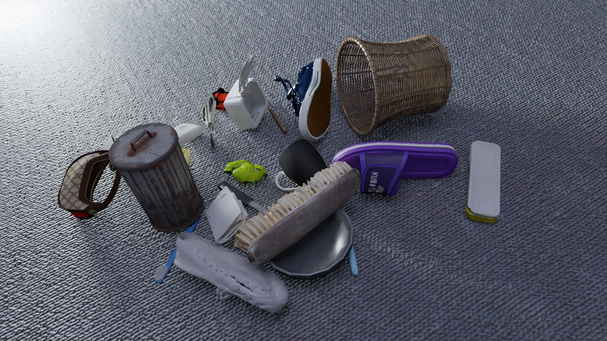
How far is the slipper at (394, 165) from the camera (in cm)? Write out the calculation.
Edge pixels: (331, 162), (457, 162)
True size across the line of sight ≈ 26.3 cm
Size in pixels = 457 − 331 = 126 px
Focal length ≈ 440 px
Distance = focal length × true size ÷ size in pixels = 440 × 26.3 ÷ 126 = 91.8 cm
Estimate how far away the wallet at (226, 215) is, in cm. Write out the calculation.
Edge pixels: (241, 202), (214, 238)
True size across the line of sight ≈ 9.3 cm
Size in pixels = √((241 − 214)² + (238 − 202)²) = 45 px
Distance = focal length × true size ÷ size in pixels = 440 × 9.3 ÷ 45 = 90.9 cm
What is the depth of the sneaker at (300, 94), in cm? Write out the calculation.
Edge pixels: (298, 71), (327, 131)
True size across the line of sight ≈ 16.9 cm
Size in pixels = √((327 − 298)² + (131 − 71)²) = 67 px
Distance = focal length × true size ÷ size in pixels = 440 × 16.9 ÷ 67 = 111.0 cm
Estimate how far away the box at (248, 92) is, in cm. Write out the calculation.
Edge pixels: (252, 55), (240, 129)
True size across the line of sight ≈ 18.7 cm
Size in pixels = √((252 − 240)² + (129 − 55)²) = 75 px
Distance = focal length × true size ÷ size in pixels = 440 × 18.7 ÷ 75 = 109.7 cm
